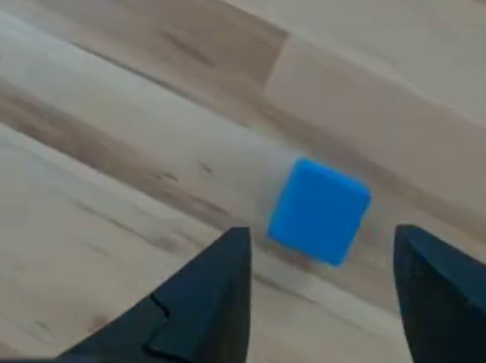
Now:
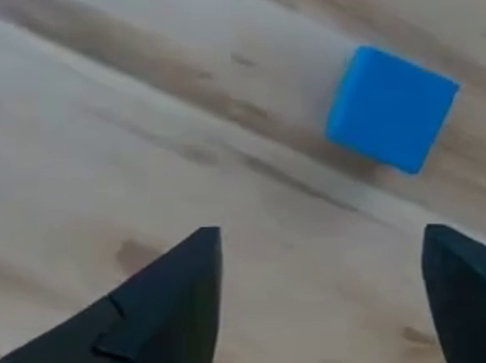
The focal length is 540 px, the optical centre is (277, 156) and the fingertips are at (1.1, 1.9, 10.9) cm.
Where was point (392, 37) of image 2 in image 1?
[325, 152]
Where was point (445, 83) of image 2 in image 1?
[362, 187]
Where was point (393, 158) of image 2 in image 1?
[320, 252]
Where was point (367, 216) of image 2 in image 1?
[301, 298]
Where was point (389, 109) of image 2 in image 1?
[315, 210]
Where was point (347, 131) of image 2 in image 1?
[287, 227]
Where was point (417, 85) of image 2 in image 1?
[341, 189]
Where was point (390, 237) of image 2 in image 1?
[321, 317]
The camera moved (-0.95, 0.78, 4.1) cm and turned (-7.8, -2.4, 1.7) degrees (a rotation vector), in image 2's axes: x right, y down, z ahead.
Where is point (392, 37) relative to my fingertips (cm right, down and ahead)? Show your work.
Match in image 1: (325, 152)
Lens distortion: small
With the camera's turn undone = (325, 152) rotated by (7.8, 2.4, -1.7) degrees = (347, 76)
Disparity in x = 347 − 392 = -45 px
Pixels from centre = 347 − 277 = 70 px
Depth = (focal length × move right − pixels from centre × move ahead) ÷ disparity = (540 × (-0.95) − 70 × 4.1) ÷ (-45) = (-513 − 287) ÷ (-45) = -800 ÷ (-45) = 17.8 cm
Right of the camera = (x − centre x) × depth ÷ focal length = (392 − 277) × 17.8 ÷ 540 = 3.8 cm
Down from the camera = (y − centre y) × depth ÷ focal length = (37 − 156) × 17.8 ÷ 540 = -3.9 cm
Offset = (right, down, depth) − fingertips = (3.8, -3.9, 17.8) − (1.1, 1.9, 10.9) = (2.7, -5.8, 6.9) cm
Between the fingers? no
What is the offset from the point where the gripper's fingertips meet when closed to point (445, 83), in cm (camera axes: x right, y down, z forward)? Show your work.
Match in image 1: (362, 187)
Lens distortion: small
With the camera's turn undone = (362, 187) rotated by (7.8, 2.4, -1.7) degrees = (385, 110)
Disparity in x = 385 − 445 = -60 px
Pixels from centre = 385 − 277 = 108 px
Depth = (focal length × move right − pixels from centre × move ahead) ÷ disparity = (540 × (-0.95) − 108 × 4.1) ÷ (-60) = (-513 − 442.8) ÷ (-60) = -955.8 ÷ (-60) = 15.9 cm
Right of the camera = (x − centre x) × depth ÷ focal length = (445 − 277) × 15.9 ÷ 540 = 4.9 cm
Down from the camera = (y − centre y) × depth ÷ focal length = (83 − 156) × 15.9 ÷ 540 = -2.1 cm
Offset = (right, down, depth) − fingertips = (4.9, -2.1, 15.9) − (1.1, 1.9, 10.9) = (3.8, -4.0, 5.0) cm
Between the fingers? no
